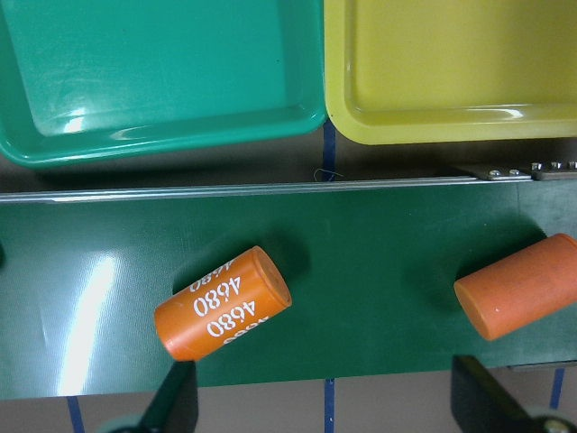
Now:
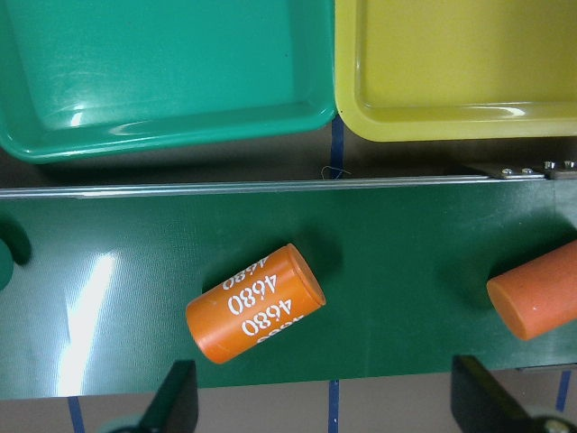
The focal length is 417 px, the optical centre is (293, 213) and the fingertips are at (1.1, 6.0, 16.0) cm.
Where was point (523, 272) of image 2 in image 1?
[487, 274]
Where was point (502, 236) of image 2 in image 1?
[468, 238]
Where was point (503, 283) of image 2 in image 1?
[468, 285]
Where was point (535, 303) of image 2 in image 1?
[497, 304]
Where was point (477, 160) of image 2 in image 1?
[466, 161]
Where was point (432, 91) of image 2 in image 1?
[423, 94]
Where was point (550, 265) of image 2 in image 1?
[513, 267]
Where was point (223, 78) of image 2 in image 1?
[216, 83]
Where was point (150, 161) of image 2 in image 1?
[146, 165]
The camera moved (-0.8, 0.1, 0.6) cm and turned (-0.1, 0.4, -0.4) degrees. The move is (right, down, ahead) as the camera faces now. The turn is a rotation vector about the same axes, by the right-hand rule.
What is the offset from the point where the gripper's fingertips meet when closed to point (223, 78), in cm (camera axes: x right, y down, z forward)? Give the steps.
Match in image 1: (216, 83)
Lens distortion: small
Corrected for the turn = (216, 83) rotated by (0.1, -0.4, 0.4) degrees = (214, 81)
Shift in x = 214 - 223 = -9 px, too small to triangulate
Estimated depth ≈ 31.5 cm
Right of the camera = (x - centre x) × depth / focal length = (223 - 293) × 31.5 / 417 = -5.3 cm
Down from the camera = (y - centre y) × depth / focal length = (78 - 213) × 31.5 / 417 = -10.2 cm
Offset = (right, down, depth) - fingertips = (-5.3, -10.2, 31.5) - (1.1, 6.0, 16.0) = (-6.4, -16.2, 15.5) cm
Between the fingers? no
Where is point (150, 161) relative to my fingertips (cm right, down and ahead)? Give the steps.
Match in image 1: (146, 165)
Lens distortion: small
Corrected for the turn = (146, 165) rotated by (0.1, -0.4, 0.4) degrees = (143, 163)
Shift in x = 143 - 150 = -7 px, too small to triangulate
Estimated depth ≈ 33.0 cm
Right of the camera = (x - centre x) × depth / focal length = (150 - 293) × 33.0 / 417 = -11.3 cm
Down from the camera = (y - centre y) × depth / focal length = (161 - 213) × 33.0 / 417 = -4.1 cm
Offset = (right, down, depth) - fingertips = (-11.3, -4.1, 33.0) - (1.1, 6.0, 16.0) = (-12.4, -10.1, 17.0) cm
Between the fingers? no
